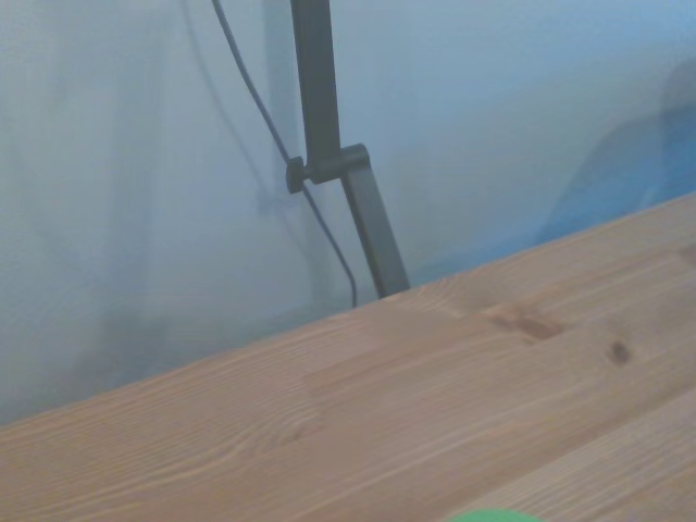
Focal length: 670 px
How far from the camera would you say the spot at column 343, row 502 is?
Roughly 39.2 cm.
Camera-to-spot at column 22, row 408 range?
Roughly 77.0 cm.
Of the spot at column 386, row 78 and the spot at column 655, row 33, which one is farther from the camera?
The spot at column 655, row 33.
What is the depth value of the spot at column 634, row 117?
Roughly 92.9 cm.
